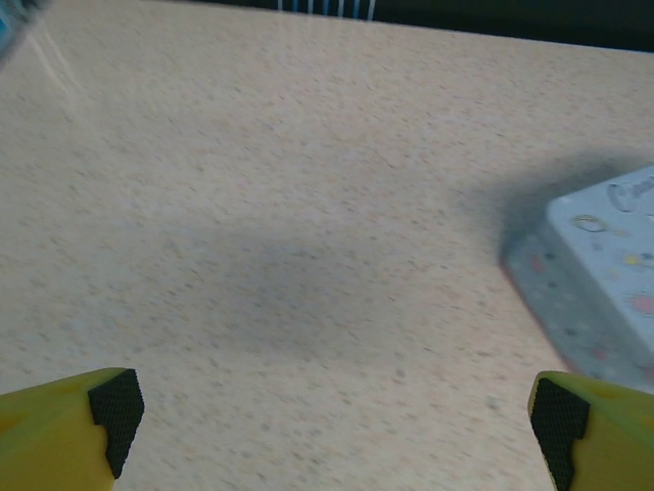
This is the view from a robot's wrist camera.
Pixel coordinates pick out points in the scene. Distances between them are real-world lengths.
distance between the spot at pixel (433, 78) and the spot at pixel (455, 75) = 0.026 m
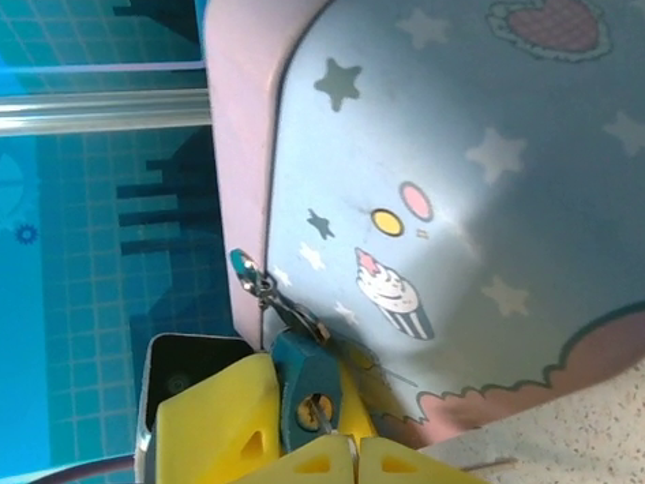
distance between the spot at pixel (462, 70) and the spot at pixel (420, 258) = 0.026 m
